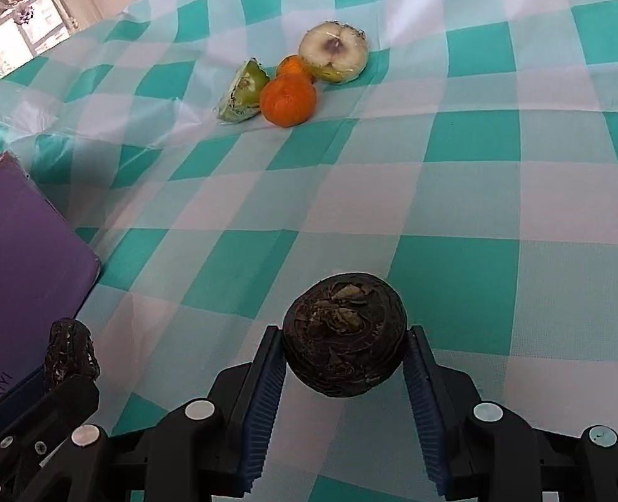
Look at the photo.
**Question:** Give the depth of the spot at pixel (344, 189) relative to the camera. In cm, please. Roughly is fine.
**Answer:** 22 cm

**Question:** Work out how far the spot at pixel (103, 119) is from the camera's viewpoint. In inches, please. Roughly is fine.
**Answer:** 14 in

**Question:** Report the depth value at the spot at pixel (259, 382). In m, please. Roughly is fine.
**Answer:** 0.09 m

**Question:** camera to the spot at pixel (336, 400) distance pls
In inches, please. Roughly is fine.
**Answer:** 6 in

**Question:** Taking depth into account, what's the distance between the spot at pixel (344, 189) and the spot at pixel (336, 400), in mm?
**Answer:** 124 mm

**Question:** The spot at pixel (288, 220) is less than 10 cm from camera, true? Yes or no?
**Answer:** no

